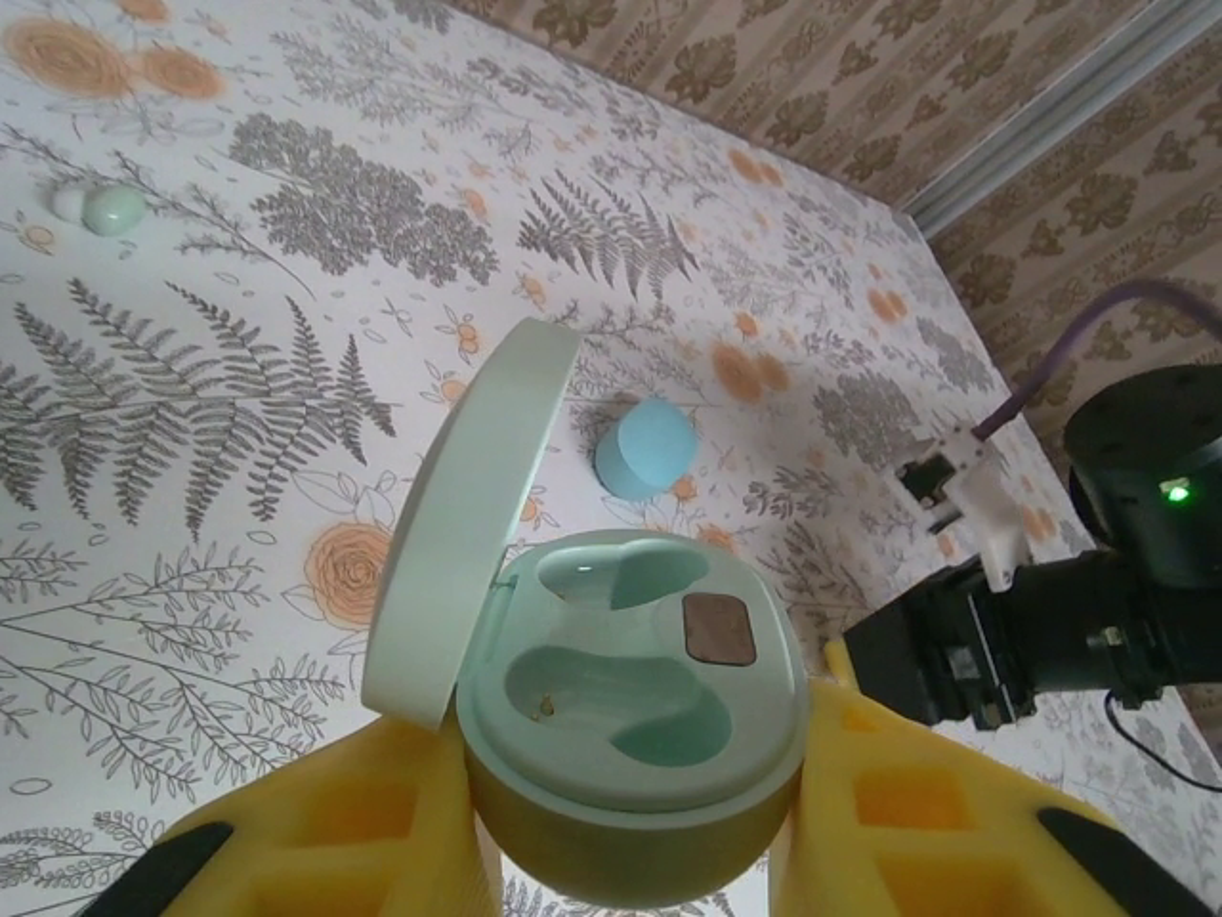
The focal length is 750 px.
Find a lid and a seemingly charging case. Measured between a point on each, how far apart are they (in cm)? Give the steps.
Lid: at (455, 526), depth: about 6.6 cm
Seemingly charging case: at (621, 673), depth: about 8.3 cm
Gap in the image plane: about 2.3 cm
Depth gap = 8.3 - 6.6 = 1.7 cm
Distance = sqrt(gap in the image plane^2 + depth gap^2) = sqrt(2.3^2 + 1.7^2) = 2.9 cm
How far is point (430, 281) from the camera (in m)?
0.356
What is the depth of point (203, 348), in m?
0.271
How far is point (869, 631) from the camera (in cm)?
35.4
